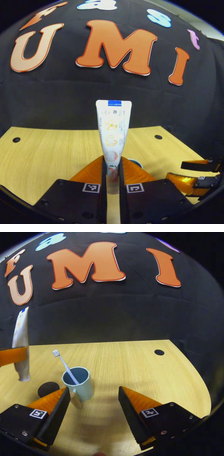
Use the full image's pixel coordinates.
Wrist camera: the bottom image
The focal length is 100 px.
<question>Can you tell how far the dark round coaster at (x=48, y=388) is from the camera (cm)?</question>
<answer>26.9 cm</answer>
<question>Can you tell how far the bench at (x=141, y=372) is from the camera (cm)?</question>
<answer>34.5 cm</answer>
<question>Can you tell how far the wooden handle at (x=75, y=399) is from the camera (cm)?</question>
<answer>17.5 cm</answer>
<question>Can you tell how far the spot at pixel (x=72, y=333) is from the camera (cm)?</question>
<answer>52.9 cm</answer>
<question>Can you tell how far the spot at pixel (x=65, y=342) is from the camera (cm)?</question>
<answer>56.6 cm</answer>
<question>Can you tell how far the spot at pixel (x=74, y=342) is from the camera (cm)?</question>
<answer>57.0 cm</answer>
